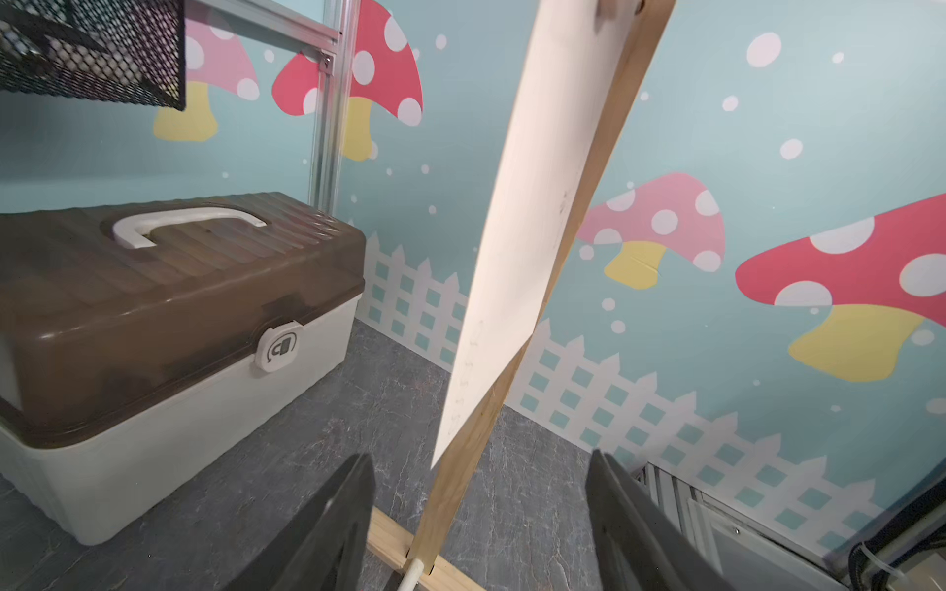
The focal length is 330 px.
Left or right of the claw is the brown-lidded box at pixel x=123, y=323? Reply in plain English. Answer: The brown-lidded box at pixel x=123, y=323 lies to the gripper's left.
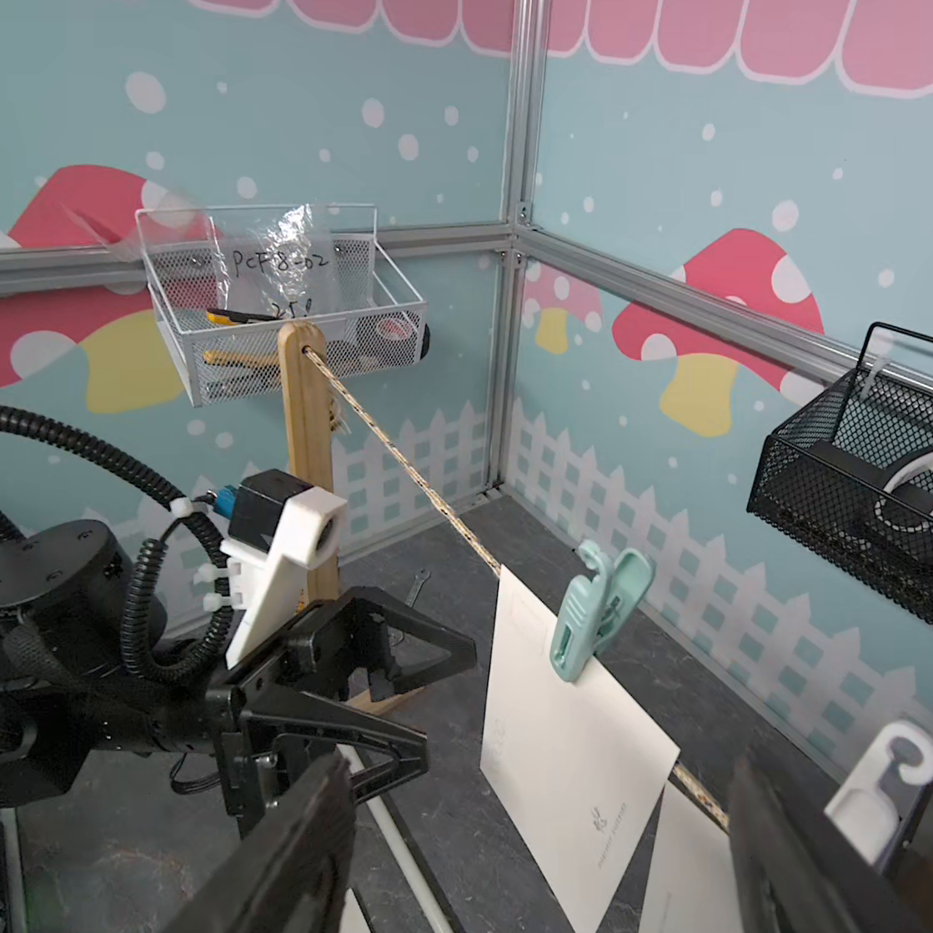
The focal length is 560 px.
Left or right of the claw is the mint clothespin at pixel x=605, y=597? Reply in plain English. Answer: The mint clothespin at pixel x=605, y=597 lies to the gripper's right.
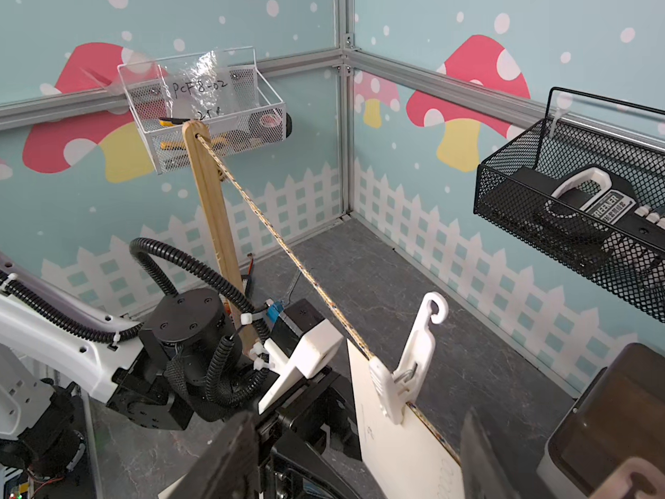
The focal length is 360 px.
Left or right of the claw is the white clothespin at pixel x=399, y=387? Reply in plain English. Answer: The white clothespin at pixel x=399, y=387 lies to the gripper's right.
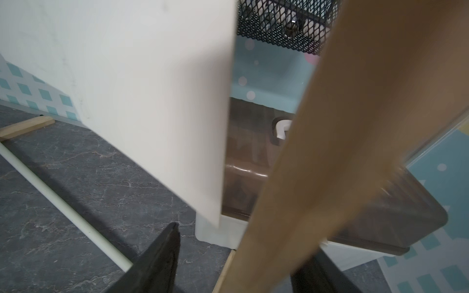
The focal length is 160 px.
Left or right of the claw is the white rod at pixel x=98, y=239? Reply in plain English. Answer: The white rod at pixel x=98, y=239 lies to the gripper's left.
